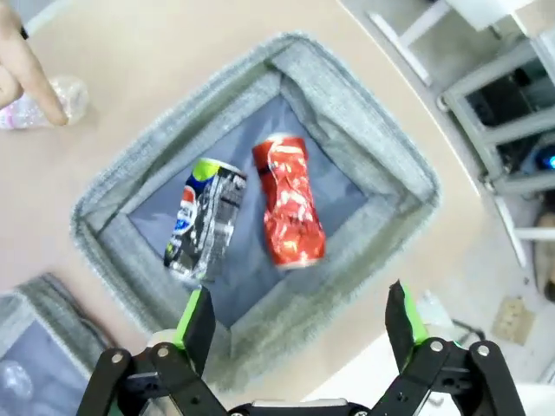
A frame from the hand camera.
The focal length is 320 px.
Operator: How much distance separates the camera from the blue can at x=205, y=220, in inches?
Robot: 10.6 inches.
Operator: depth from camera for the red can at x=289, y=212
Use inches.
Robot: Estimated at 11.4 inches.
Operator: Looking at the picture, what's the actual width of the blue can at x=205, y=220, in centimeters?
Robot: Approximately 5.5 centimeters.
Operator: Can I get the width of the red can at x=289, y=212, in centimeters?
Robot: My estimate is 4.5 centimeters.
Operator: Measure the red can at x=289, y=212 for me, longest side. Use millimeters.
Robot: Around 122 millimeters, longest side.
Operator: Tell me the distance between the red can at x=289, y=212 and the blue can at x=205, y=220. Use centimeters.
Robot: ~7.7 centimeters
